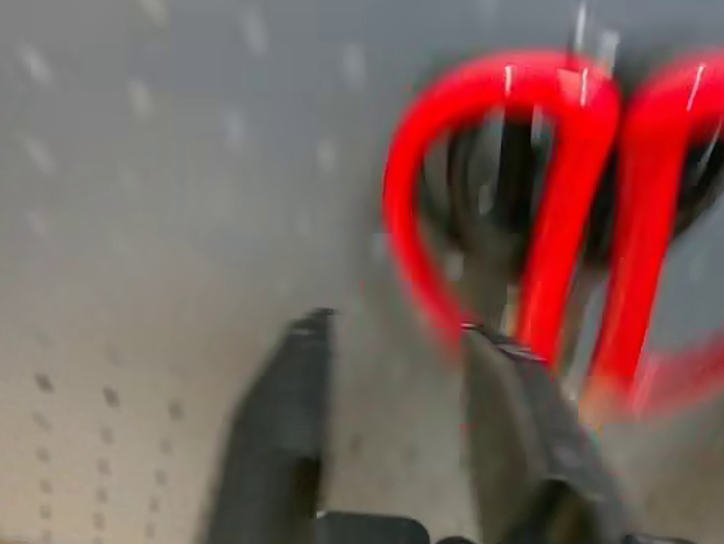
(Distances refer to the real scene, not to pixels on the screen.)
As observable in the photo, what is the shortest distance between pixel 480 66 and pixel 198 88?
6.9 cm

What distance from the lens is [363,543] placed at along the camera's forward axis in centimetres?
6.1

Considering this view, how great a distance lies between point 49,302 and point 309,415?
0.436 ft

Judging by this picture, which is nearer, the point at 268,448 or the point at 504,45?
the point at 268,448

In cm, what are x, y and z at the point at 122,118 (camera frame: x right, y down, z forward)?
(-6.0, -3.9, 15.0)

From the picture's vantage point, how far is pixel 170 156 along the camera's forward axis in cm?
15.7

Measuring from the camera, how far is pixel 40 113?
149mm

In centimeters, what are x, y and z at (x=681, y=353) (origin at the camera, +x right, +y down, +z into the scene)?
(11.2, 2.8, 20.4)

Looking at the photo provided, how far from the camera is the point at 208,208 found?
16.6 cm

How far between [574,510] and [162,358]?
0.526ft

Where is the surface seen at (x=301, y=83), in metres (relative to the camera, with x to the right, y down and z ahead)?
(-0.015, -0.046, 0.147)

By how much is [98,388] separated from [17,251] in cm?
6.0

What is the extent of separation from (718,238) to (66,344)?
0.210 m

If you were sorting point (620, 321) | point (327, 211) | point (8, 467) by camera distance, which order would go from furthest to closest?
point (8, 467)
point (327, 211)
point (620, 321)

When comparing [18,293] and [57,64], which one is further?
[18,293]

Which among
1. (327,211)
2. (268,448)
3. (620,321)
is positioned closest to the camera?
(268,448)

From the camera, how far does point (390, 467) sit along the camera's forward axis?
0.795 feet

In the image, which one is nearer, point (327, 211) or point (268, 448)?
point (268, 448)

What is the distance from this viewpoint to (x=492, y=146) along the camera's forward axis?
136mm

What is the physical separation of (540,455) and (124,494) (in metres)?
0.224

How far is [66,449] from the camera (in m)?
0.228

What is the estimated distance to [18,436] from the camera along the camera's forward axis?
0.730 feet

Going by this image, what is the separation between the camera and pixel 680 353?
204 mm
